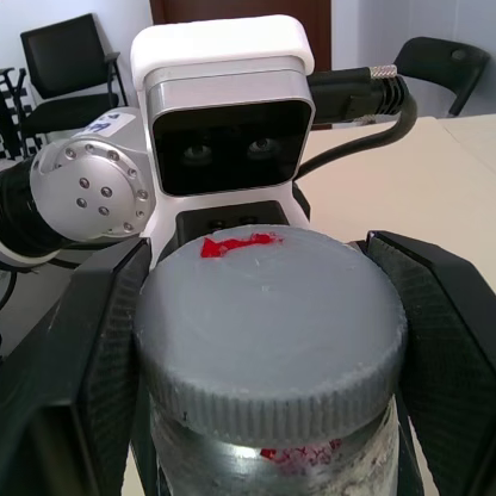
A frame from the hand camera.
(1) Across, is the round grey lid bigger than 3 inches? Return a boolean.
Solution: False
